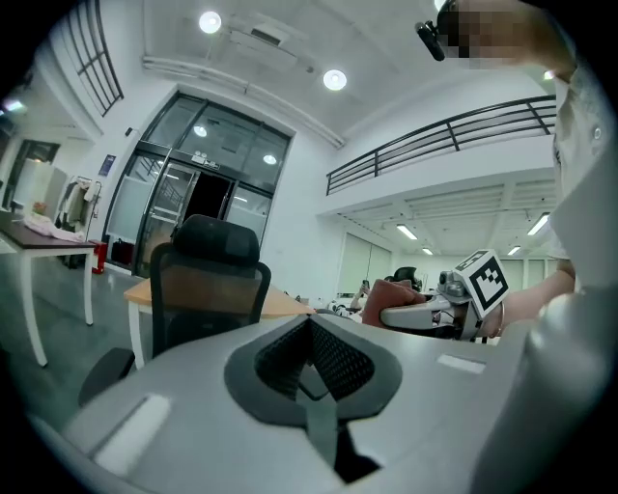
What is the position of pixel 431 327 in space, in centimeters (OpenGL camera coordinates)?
(16.4, -10.9, -14.6)

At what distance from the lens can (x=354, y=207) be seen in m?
2.968

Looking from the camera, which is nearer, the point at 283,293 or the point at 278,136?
the point at 283,293

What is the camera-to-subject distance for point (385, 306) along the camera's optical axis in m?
0.197

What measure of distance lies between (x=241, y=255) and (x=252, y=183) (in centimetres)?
305.8

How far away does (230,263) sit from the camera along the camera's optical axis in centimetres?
58.2

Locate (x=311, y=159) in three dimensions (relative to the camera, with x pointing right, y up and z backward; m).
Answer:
(0.093, 2.372, -3.671)

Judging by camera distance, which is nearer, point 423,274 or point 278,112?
point 278,112

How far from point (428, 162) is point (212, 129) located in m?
4.417

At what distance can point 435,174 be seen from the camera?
151.8 centimetres

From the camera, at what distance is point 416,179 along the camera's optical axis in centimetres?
174.7

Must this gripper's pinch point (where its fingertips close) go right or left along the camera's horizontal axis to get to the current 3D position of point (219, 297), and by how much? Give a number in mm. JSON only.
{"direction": "left", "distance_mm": 366}

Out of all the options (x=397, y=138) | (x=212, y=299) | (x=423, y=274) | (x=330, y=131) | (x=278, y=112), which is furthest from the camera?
(x=423, y=274)

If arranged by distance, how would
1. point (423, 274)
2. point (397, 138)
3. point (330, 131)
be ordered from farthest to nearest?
1. point (423, 274)
2. point (330, 131)
3. point (397, 138)

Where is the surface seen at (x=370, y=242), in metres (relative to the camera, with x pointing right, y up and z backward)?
(2.301, 0.128, -5.171)

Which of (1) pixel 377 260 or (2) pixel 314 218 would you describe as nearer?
(2) pixel 314 218

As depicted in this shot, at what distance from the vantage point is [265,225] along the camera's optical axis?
3318 mm

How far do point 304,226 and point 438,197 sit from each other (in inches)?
113.83

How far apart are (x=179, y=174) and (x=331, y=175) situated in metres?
3.727

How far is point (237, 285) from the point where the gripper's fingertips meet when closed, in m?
0.578

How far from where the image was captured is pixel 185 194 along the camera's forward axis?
2.365 metres

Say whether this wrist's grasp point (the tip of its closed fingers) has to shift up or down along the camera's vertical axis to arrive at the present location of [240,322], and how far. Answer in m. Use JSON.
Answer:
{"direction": "down", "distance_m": 0.274}

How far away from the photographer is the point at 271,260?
3.134 m

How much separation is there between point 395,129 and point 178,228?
4895 mm

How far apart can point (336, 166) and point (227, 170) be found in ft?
9.489

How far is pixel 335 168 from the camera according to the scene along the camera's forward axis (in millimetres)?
3934

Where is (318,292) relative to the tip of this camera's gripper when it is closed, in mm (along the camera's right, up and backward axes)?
(260, -1183, -3648)
